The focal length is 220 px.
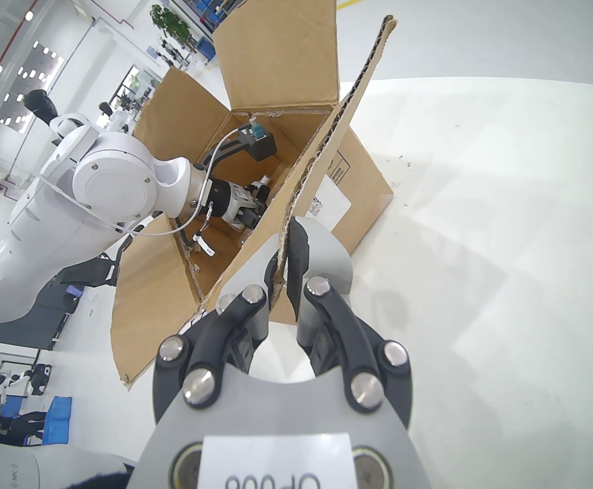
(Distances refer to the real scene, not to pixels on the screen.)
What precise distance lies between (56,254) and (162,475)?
0.310m

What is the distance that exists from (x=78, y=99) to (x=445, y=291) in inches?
306.95

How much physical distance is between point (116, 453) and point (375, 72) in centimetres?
331.6

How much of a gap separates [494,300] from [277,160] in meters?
0.368

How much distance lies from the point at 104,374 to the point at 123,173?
10.138 ft

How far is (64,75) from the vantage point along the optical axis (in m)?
4.662

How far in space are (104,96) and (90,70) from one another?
655 mm

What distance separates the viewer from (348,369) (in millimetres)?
61

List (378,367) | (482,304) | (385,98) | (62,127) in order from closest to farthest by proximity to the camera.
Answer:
(378,367), (482,304), (385,98), (62,127)

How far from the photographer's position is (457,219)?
0.785ft

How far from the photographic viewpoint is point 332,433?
0.162 feet

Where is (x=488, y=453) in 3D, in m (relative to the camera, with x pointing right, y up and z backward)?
(0.166, -0.176, -0.157)

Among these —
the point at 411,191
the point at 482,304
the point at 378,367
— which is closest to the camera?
the point at 378,367

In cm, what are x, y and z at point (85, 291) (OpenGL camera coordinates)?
(-370.2, -97.7, -392.9)

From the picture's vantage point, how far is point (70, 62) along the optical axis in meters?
4.668

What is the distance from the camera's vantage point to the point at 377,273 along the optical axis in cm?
27.7

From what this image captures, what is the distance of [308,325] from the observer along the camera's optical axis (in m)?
0.086

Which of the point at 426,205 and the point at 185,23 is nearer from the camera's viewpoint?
the point at 426,205

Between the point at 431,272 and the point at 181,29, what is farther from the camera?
the point at 181,29

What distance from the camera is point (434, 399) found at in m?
0.198

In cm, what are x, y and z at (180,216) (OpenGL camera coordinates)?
(-14.5, 2.8, -30.2)

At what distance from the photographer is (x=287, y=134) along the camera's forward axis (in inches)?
13.64

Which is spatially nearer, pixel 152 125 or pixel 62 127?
pixel 152 125
